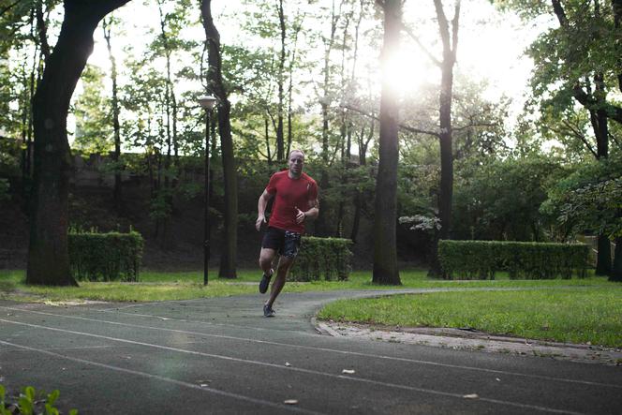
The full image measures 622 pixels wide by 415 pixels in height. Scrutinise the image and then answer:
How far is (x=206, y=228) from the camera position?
19234mm

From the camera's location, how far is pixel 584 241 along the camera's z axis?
49.5 metres

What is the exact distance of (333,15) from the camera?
1580 inches

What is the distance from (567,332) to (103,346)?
5.33m

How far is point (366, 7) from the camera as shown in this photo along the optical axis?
107 ft

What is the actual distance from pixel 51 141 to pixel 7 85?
63.3ft

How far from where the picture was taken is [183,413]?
13.6 feet

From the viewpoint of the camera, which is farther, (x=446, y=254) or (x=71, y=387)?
(x=446, y=254)

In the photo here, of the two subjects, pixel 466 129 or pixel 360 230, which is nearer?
pixel 466 129

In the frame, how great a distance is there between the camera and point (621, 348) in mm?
7219

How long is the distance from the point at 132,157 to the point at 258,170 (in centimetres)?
703

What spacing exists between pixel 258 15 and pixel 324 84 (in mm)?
5503

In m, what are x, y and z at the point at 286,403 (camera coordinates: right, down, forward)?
(-0.15, 1.22, 4.43)

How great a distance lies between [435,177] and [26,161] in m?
21.4

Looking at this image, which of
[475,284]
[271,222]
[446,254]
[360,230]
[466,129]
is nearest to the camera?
[271,222]

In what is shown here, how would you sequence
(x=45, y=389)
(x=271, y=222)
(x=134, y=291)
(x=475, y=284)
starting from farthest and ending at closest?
(x=475, y=284)
(x=134, y=291)
(x=271, y=222)
(x=45, y=389)

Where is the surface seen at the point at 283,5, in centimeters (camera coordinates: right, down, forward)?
(-151, -1108, 3897)

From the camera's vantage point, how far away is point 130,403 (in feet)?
14.5

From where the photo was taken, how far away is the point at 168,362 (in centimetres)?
589

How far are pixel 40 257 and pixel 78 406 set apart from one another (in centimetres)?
1398

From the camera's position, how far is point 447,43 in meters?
30.3

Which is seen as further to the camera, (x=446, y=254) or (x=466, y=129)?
(x=466, y=129)

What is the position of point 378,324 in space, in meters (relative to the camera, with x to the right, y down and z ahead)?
(0.91, 1.57, 9.55)
